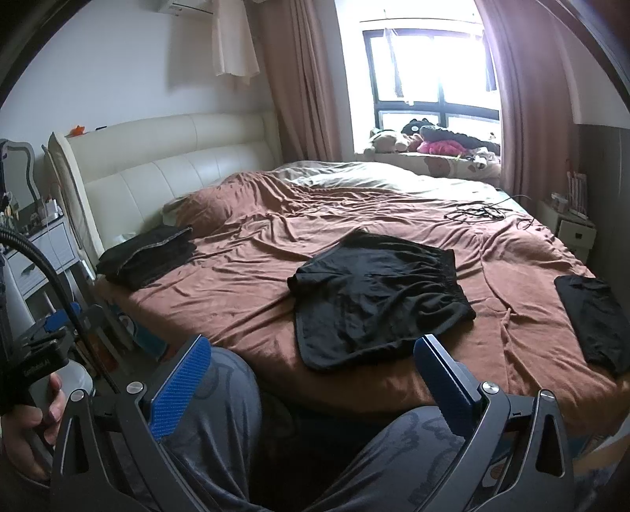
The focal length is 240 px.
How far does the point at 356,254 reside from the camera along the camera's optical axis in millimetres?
622

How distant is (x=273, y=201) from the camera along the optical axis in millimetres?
1143

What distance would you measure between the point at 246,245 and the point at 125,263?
0.405 metres

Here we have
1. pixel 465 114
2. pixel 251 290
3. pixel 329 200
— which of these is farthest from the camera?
pixel 465 114

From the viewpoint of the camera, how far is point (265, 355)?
357 millimetres

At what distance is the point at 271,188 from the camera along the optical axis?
3.967ft

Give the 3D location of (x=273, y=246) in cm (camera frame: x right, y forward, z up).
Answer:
(-11.2, 71.9, 5.7)

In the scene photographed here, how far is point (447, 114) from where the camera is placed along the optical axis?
200.8cm

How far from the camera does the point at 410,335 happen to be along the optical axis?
338 mm

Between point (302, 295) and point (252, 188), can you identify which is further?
point (252, 188)

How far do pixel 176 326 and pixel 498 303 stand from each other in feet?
2.181

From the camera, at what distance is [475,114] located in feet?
6.027

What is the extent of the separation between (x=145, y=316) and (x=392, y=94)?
9.479 feet

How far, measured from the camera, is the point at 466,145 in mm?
1582

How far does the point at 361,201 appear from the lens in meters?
1.066

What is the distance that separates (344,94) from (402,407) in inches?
75.27

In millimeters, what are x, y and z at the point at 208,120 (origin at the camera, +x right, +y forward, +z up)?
(-692, 1329, 985)

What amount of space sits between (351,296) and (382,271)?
12.4 centimetres

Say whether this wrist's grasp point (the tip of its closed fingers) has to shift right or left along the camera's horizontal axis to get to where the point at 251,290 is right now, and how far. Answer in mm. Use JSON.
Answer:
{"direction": "left", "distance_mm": 135}

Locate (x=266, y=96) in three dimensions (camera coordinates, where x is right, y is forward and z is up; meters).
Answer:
(-0.416, 1.842, 1.573)

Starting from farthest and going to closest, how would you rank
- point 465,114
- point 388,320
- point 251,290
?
point 465,114 > point 251,290 > point 388,320

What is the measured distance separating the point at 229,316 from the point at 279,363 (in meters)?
0.164

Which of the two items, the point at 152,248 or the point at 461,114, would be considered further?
the point at 461,114

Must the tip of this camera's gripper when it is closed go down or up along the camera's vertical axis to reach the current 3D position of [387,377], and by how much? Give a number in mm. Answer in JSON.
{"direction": "down", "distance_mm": 114}

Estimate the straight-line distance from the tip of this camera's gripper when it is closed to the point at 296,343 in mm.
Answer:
257

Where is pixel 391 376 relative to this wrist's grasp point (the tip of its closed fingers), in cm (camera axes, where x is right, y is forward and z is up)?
(10.6, 16.3, -11.2)

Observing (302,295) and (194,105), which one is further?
(194,105)
